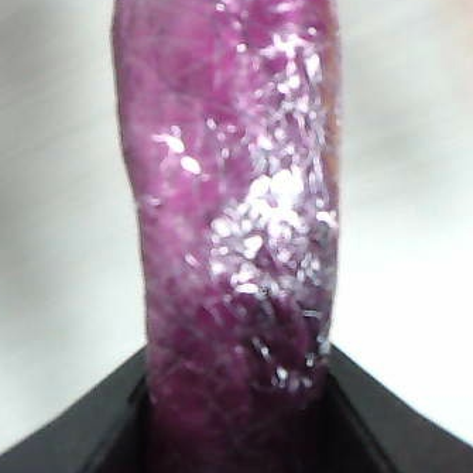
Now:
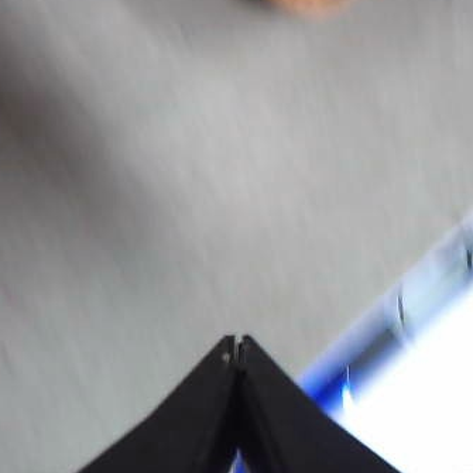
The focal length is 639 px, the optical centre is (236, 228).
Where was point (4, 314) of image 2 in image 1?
out of view
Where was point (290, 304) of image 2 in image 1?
out of view
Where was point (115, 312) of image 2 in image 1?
out of view
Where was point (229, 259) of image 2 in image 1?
out of view
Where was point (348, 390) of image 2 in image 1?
out of view
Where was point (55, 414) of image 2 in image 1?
out of view
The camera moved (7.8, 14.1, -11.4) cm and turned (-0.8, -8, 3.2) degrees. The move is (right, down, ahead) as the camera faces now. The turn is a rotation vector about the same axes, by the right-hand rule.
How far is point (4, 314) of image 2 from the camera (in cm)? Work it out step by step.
Same point in image 1: out of view, so can't triangulate
Depth by eye ≈ 35.2 cm
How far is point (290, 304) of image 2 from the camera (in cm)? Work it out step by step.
Same point in image 1: out of view, so can't triangulate
Depth by eye ≈ 38.4 cm
